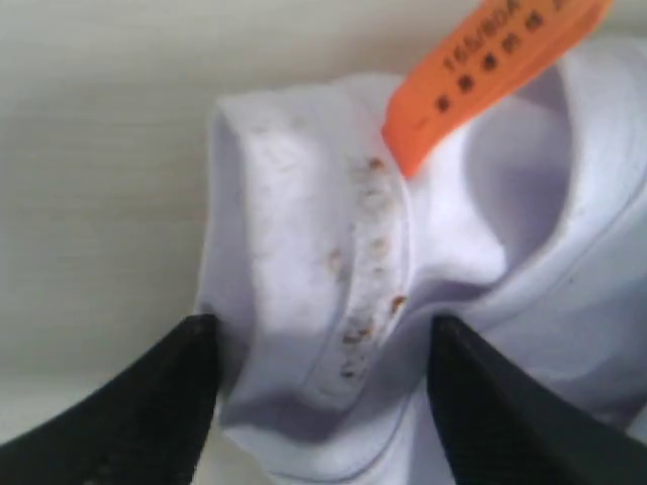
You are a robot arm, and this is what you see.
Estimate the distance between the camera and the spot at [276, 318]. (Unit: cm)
Approximately 9.7 centimetres.
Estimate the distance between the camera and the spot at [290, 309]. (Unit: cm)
Approximately 9.7 centimetres.
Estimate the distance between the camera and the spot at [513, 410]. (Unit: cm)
Approximately 7.8 centimetres.
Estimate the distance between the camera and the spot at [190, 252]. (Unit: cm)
Approximately 12.0 centimetres.
